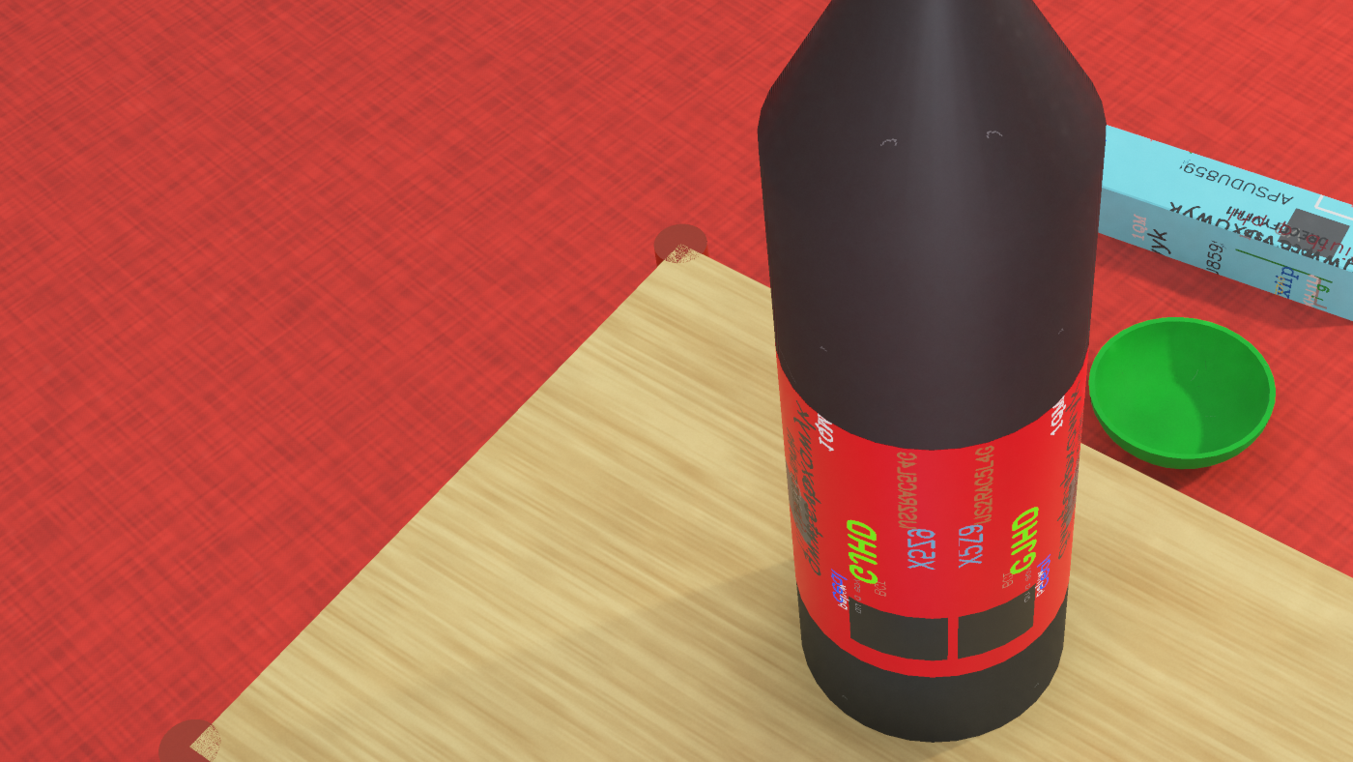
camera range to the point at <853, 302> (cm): 54
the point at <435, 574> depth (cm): 76
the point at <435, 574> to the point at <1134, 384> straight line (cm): 52
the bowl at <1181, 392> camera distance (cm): 116
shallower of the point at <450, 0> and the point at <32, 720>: point at <32, 720>
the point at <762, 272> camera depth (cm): 125
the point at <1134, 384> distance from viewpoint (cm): 116
